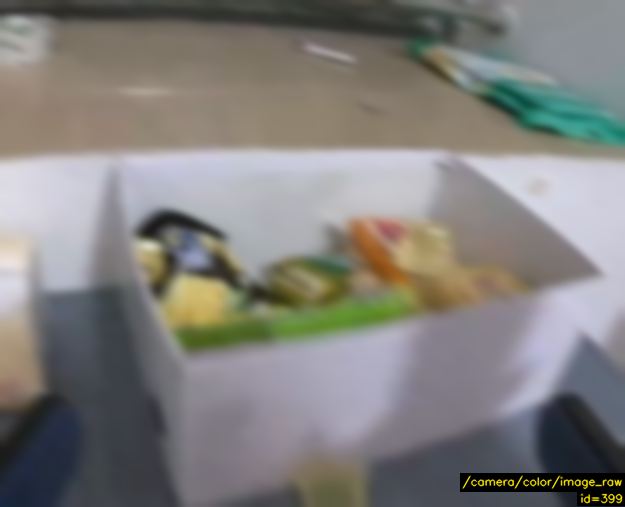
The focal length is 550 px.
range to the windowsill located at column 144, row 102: 19 inches
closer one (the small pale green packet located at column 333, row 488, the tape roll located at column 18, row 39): the small pale green packet
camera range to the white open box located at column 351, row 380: 10 inches
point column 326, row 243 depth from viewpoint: 19 inches
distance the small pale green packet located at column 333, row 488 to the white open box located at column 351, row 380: 3 inches
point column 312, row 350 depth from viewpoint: 9 inches
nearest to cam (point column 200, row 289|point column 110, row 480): point column 110, row 480
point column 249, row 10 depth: 35 inches
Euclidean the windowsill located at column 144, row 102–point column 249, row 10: 20 inches
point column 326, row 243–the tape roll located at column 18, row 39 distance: 16 inches
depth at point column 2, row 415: 12 inches
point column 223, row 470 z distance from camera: 11 inches
